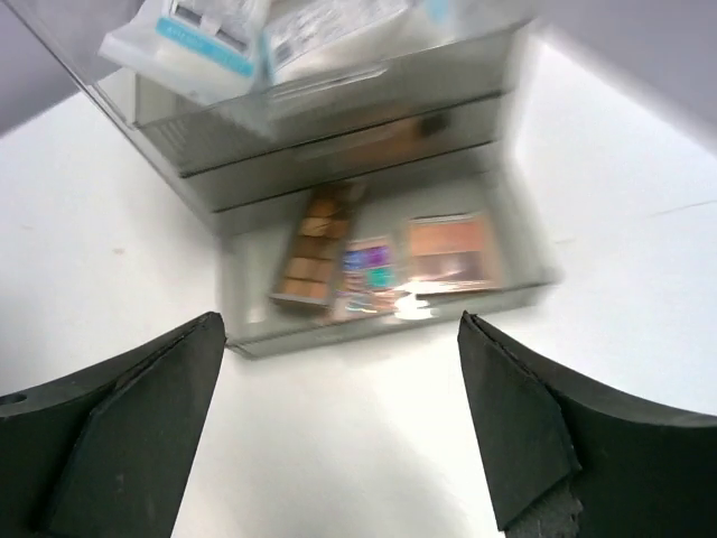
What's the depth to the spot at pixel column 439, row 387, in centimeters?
32.9 cm
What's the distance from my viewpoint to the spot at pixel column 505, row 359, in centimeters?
10.5 cm
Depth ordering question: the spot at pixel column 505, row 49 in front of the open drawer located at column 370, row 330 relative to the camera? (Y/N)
Y
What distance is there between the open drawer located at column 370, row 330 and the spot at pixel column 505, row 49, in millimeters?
218 mm
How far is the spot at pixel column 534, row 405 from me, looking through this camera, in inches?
3.5 in
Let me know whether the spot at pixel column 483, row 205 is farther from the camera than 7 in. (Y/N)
Y
